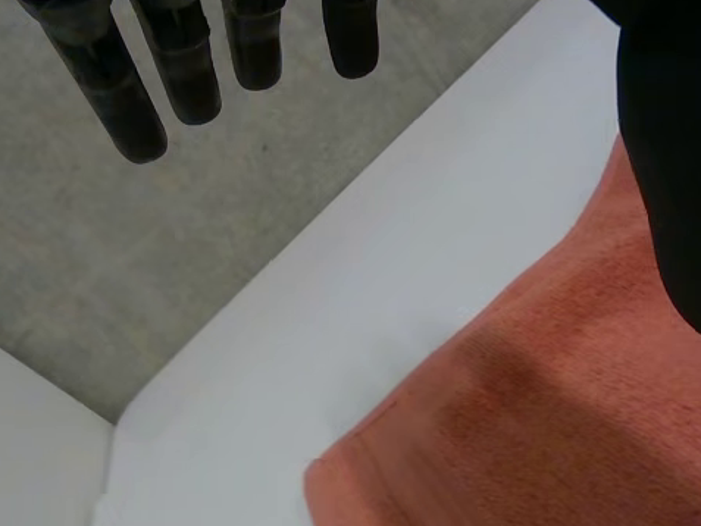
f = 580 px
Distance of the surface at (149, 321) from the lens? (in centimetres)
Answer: 67.6 centimetres or so.
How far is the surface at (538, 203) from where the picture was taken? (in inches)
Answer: 14.7 inches.
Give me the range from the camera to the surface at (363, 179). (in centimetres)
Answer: Approximately 67.6 centimetres.
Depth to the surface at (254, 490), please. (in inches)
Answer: Estimated at 14.1 inches.
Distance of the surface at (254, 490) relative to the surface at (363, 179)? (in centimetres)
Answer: Just about 40.4 centimetres.
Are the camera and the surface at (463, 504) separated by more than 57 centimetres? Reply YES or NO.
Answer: NO
